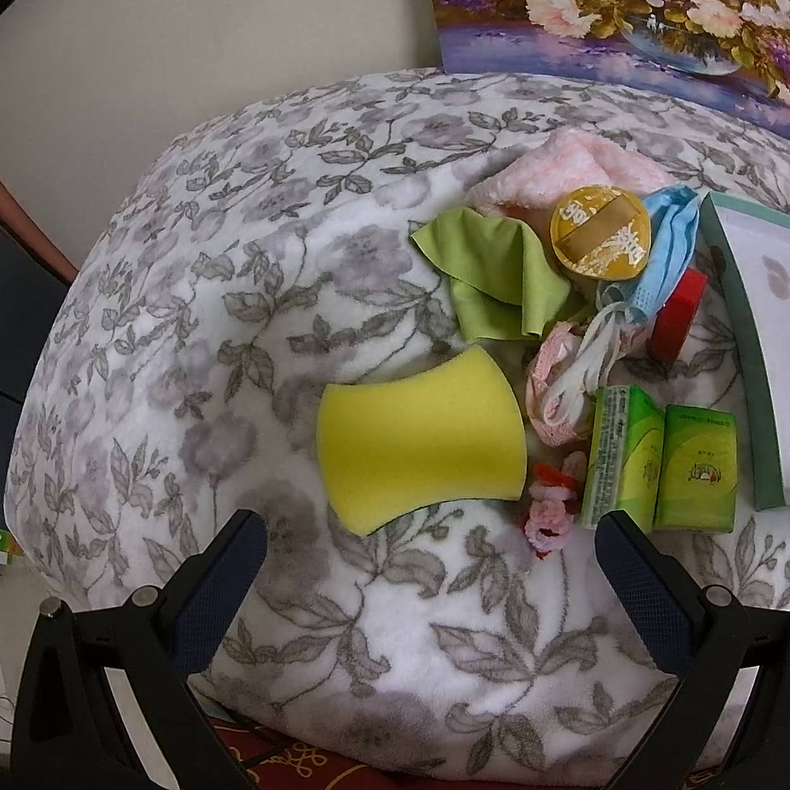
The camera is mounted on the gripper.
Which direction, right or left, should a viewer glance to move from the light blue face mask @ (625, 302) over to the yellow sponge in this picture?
left
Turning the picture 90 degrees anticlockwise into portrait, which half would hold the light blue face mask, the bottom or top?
top
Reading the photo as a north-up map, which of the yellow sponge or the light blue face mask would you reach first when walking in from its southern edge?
the yellow sponge
